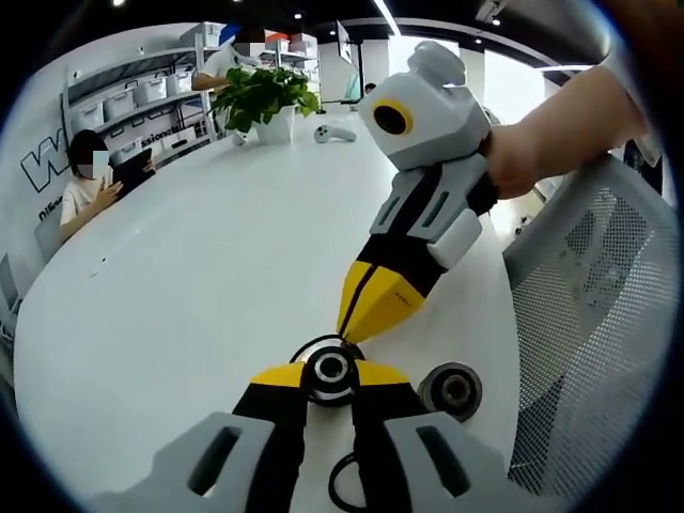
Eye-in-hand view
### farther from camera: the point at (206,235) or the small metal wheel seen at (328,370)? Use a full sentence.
Between the point at (206,235) and the small metal wheel seen at (328,370), the object deeper in the scene is the point at (206,235).

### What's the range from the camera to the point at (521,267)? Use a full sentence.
The range from the camera to the point at (521,267) is 19.9 centimetres.

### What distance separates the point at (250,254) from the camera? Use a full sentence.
Along the camera's viewing axis, the point at (250,254) is 23.4 centimetres out.

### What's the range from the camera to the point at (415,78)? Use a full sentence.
The distance from the camera to the point at (415,78) is 9.1 centimetres.

